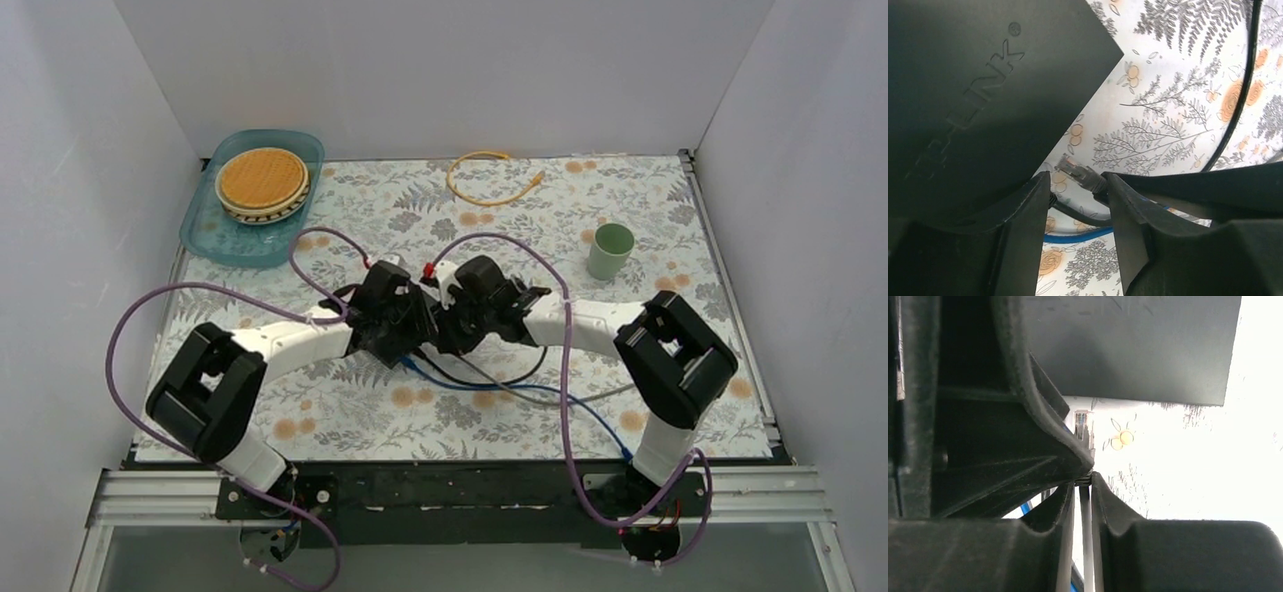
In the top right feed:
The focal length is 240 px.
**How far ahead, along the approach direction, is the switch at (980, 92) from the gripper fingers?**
Roughly 0.6 centimeters.

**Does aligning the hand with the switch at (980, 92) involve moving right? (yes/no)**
No.

